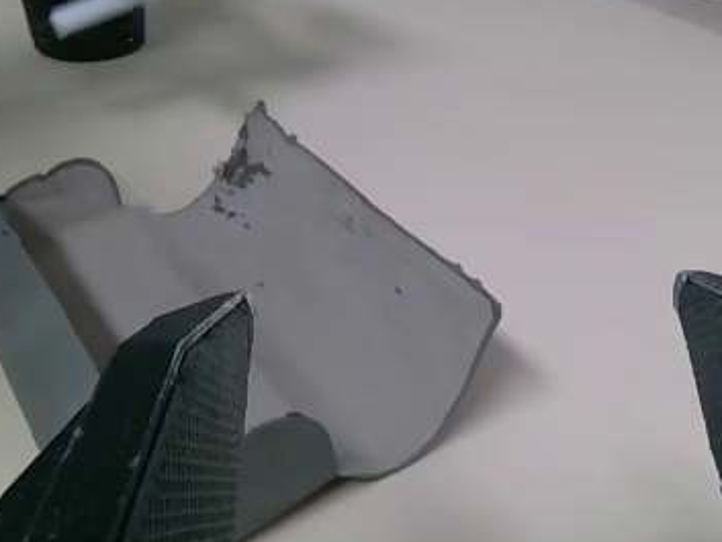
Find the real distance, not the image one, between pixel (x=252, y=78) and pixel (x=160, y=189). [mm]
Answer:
Roughly 117 millimetres.
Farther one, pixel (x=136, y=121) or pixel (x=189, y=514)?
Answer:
Pixel (x=136, y=121).
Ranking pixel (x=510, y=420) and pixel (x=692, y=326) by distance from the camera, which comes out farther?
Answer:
Pixel (x=510, y=420).
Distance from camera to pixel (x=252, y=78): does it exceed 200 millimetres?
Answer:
Yes.
